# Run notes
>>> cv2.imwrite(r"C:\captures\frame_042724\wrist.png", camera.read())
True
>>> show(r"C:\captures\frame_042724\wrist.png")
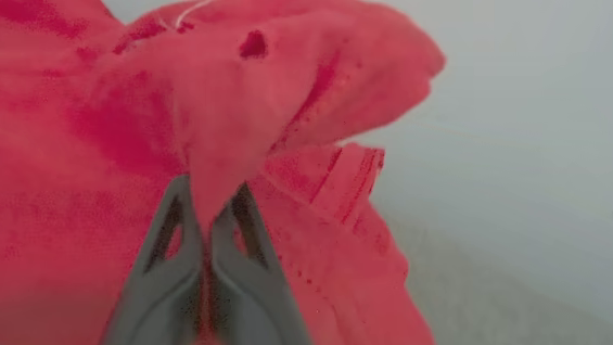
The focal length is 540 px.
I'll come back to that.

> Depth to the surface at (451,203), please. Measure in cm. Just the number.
47.5
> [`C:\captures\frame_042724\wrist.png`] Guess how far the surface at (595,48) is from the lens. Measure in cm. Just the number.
34.5
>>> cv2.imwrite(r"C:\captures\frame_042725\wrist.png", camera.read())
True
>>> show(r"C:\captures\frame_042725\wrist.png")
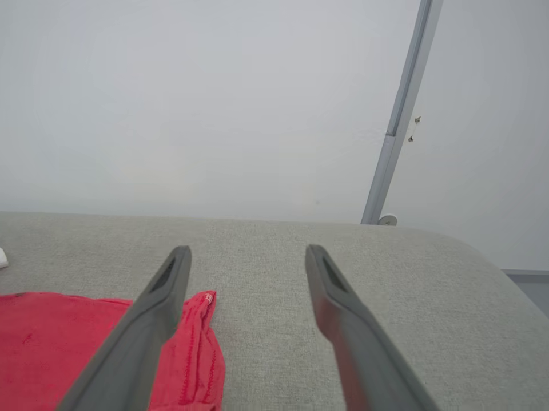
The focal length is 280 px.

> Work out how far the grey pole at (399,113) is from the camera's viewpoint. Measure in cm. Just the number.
54.8
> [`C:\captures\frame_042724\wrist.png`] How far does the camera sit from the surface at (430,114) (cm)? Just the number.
40.3
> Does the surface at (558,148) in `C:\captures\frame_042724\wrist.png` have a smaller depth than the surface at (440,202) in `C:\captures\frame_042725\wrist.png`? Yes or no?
yes
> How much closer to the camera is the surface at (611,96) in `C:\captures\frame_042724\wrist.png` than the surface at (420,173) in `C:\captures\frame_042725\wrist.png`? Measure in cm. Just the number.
24.8
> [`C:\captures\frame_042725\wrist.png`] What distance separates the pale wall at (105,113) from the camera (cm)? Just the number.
47.7
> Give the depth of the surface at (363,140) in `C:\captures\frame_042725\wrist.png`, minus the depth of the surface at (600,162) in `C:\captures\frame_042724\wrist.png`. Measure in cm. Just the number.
14.3
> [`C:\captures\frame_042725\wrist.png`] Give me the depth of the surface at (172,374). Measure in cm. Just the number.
20.5
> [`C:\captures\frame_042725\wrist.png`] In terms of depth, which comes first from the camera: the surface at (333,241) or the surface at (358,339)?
surface at (358,339)
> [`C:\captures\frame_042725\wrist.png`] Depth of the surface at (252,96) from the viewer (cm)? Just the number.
49.7
